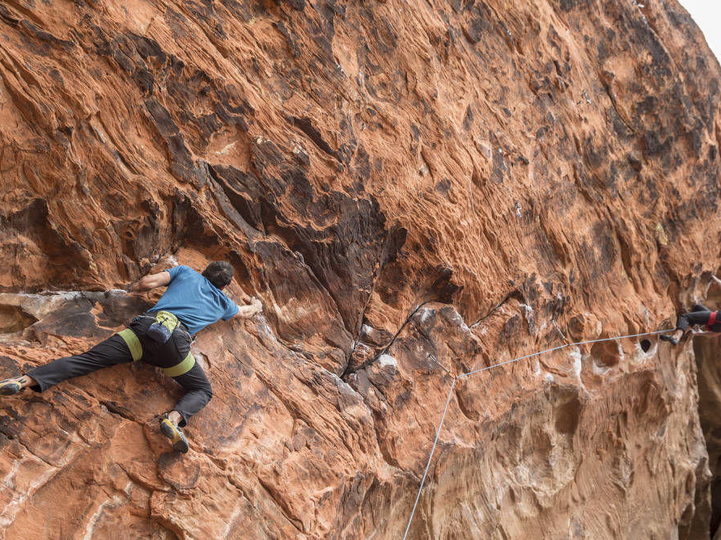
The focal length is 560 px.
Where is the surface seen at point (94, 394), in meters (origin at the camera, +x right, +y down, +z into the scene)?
(-1.98, 0.92, 4.09)

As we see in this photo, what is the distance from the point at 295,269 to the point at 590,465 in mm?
6371

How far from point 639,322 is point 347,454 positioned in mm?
6706

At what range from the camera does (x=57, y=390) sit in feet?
12.9

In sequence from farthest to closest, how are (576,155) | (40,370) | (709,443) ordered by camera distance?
(709,443), (576,155), (40,370)

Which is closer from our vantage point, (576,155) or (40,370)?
(40,370)

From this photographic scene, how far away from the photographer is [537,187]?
27.5 feet

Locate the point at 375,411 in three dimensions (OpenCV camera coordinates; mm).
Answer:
(149, 1413, 5588)

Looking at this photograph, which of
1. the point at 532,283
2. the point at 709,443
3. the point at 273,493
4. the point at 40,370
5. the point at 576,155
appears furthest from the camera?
the point at 709,443

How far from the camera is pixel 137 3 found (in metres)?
5.22

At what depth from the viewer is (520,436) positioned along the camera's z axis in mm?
7635

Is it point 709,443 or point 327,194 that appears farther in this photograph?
point 709,443

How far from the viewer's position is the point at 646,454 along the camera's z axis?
10201 mm

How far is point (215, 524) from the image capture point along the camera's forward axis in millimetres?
4127

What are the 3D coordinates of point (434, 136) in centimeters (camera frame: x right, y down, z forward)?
(92, -167, 707)

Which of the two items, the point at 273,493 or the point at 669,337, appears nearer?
the point at 273,493

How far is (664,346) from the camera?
417 inches

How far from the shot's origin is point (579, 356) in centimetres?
855

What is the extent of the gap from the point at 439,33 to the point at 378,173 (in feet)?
7.98

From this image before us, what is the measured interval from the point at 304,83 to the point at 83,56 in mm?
2291

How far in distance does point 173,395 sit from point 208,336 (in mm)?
594

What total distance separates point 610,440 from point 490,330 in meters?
3.98

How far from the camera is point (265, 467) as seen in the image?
4.54 meters
